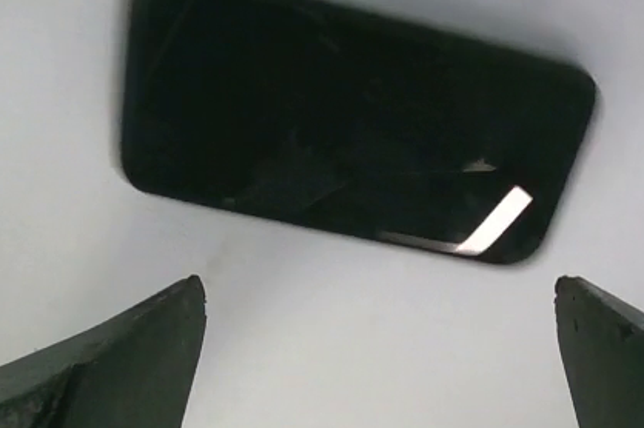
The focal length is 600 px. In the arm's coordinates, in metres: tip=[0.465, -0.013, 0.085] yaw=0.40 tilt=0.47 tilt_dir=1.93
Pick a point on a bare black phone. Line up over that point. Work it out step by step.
Bare black phone: pixel (348, 139)
Spot straight below the gripper: (375, 196)
Offset right in the picture ≈ -0.009 m
Offset up in the picture ≈ 0.021 m
Picture right, in the arm's axes = (cos(yaw), sin(yaw)) = (cos(0.40), sin(0.40)) = (0.921, 0.389)
Picture up, in the arm's axes = (-sin(yaw), cos(yaw)) = (-0.389, 0.921)
Move = offset right × picture right + offset up × picture up = -0.009 × (0.921, 0.389) + 0.021 × (-0.389, 0.921) = (-0.016, 0.016) m
New position = tip + move = (0.465, -0.013) + (-0.016, 0.016) = (0.449, 0.003) m
Length of the move = √((-0.016)² + 0.016²) = 0.023 m
Lined up before moving (within 0.02 m)? 0.023 ≥ 0.02, so no
